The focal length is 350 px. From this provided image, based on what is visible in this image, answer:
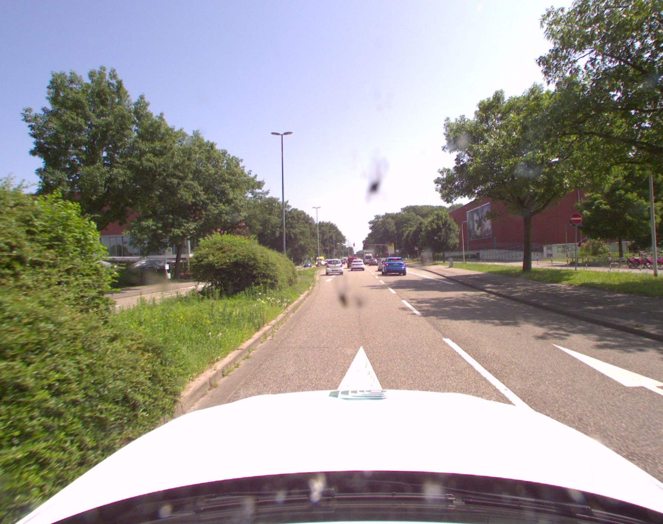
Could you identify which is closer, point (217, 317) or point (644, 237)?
point (217, 317)

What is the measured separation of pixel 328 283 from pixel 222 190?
64.6 feet

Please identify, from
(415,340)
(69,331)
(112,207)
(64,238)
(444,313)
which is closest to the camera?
(69,331)

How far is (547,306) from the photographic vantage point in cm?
957

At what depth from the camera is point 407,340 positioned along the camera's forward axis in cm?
646

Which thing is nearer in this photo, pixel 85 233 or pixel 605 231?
pixel 85 233

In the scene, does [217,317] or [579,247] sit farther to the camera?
[579,247]

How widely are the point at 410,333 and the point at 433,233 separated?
4832 cm

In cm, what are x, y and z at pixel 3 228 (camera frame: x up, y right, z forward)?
(27, -267, 307)

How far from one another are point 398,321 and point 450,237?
4747 cm

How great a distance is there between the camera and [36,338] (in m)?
2.26

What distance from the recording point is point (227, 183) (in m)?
37.1

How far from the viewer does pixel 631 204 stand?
2717 centimetres

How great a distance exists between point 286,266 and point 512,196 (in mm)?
13113

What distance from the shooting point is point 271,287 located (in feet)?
39.0

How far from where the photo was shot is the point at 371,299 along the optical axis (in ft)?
42.4

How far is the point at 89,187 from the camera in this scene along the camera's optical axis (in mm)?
20557

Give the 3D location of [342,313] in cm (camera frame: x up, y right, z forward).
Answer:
(-139, 34, 966)

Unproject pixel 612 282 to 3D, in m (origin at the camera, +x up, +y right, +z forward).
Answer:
(-0.73, 10.30, 12.34)

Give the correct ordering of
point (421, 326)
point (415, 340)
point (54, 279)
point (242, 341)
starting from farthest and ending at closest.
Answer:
point (421, 326) > point (415, 340) > point (242, 341) > point (54, 279)

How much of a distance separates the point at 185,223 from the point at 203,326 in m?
30.0

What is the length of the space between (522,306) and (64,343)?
10743mm

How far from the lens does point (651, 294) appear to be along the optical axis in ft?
31.5
